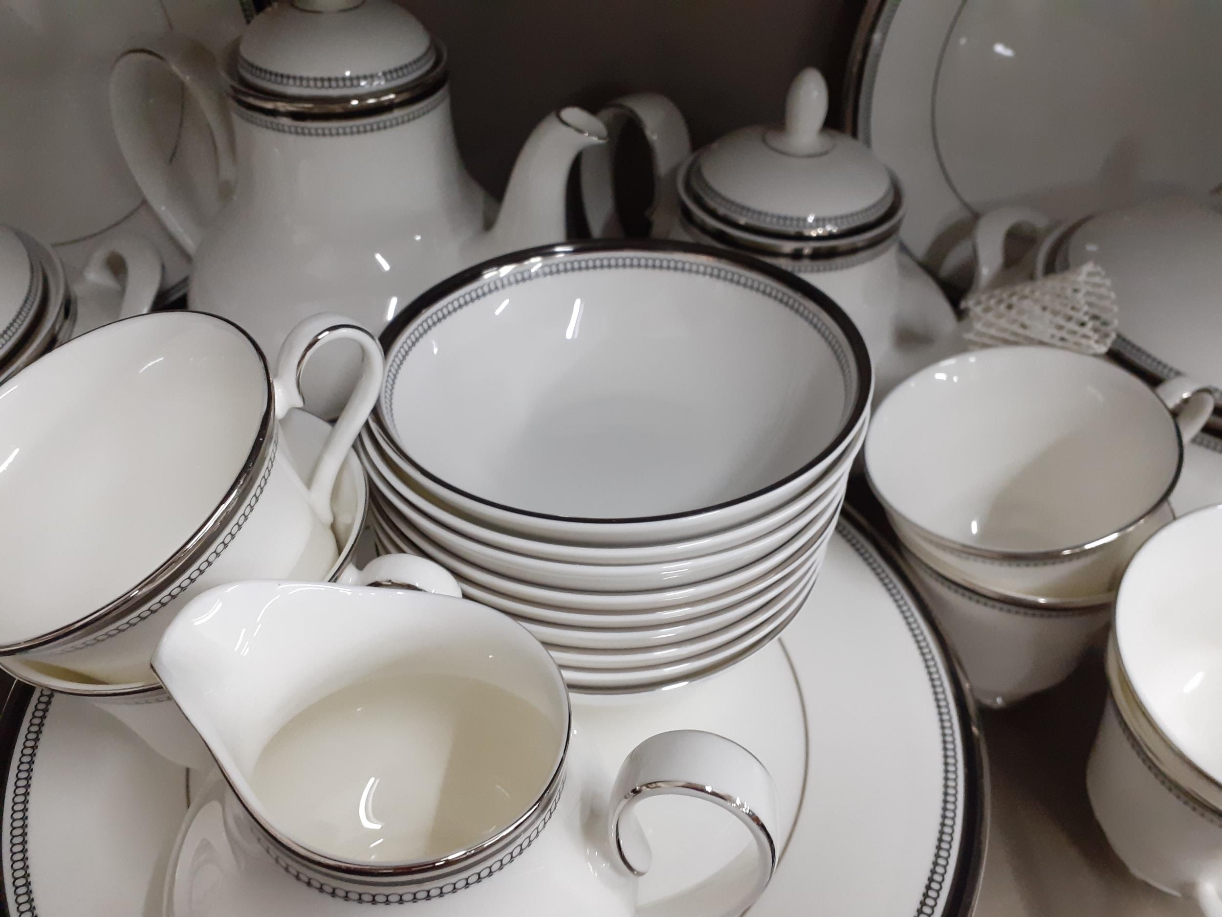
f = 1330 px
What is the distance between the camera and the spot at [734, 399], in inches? 13.3 inches
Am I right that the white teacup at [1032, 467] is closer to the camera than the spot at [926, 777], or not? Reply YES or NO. NO
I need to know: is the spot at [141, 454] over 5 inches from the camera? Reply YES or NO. YES
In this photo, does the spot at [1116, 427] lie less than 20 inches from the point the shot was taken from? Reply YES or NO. YES
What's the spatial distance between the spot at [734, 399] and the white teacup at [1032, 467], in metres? 0.107 metres
